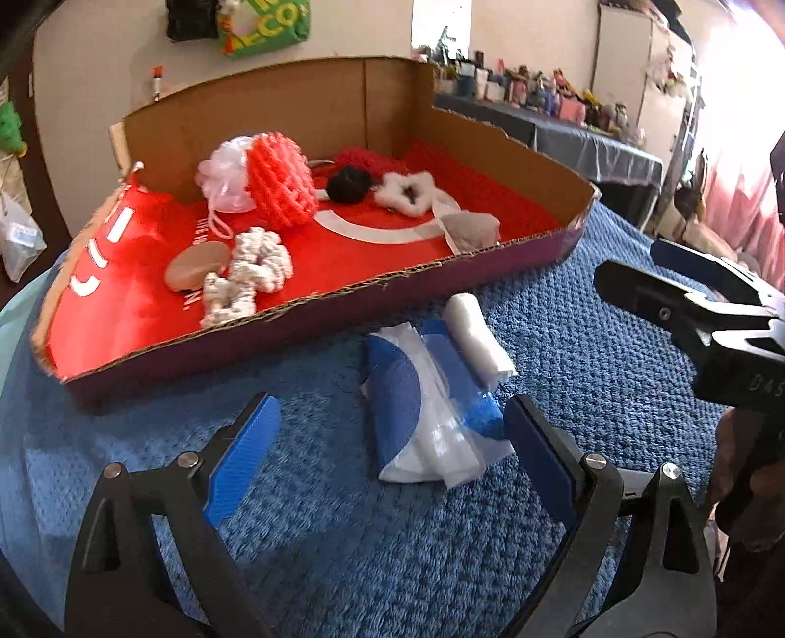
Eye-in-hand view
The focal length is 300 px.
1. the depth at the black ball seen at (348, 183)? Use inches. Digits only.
9.8
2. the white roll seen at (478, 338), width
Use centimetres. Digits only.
1.7
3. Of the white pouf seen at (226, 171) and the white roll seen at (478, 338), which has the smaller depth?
white roll
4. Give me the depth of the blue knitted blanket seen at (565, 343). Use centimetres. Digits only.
16.1
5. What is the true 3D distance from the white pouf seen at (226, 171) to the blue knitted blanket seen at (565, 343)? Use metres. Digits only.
0.300
